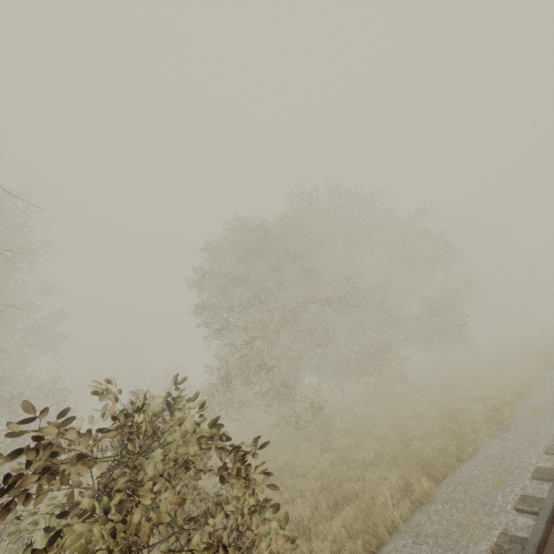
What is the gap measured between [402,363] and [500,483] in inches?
389

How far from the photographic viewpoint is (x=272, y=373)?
11492 millimetres

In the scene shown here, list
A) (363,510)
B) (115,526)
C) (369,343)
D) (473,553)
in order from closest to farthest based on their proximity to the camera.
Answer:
(115,526) → (473,553) → (363,510) → (369,343)

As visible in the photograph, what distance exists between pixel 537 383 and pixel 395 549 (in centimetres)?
961

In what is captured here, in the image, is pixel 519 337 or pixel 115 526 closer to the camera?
pixel 115 526

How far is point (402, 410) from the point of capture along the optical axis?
11.2 metres

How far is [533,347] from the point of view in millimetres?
17109

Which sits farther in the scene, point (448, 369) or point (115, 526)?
point (448, 369)

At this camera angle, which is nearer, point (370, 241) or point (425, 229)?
point (425, 229)

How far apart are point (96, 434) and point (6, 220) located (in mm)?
17809

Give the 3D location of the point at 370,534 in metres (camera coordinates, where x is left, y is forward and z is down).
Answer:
(-1.56, 4.63, 4.30)

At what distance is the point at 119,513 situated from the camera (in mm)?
3365

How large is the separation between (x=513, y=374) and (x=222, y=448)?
1436 cm

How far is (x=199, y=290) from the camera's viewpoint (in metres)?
14.5

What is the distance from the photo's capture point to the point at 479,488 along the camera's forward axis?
4953mm

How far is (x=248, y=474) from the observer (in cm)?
335

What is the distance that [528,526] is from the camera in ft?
11.9

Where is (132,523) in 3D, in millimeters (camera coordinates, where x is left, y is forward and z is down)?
(1431, 2734, 2431)

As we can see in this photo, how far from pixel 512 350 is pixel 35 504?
82.7 ft

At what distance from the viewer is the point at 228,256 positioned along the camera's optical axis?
15.6 m

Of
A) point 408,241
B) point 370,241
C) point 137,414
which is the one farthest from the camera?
point 370,241

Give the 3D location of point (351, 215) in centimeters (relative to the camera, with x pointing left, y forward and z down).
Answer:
(-598, 2211, -487)

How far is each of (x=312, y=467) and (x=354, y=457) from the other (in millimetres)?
1280
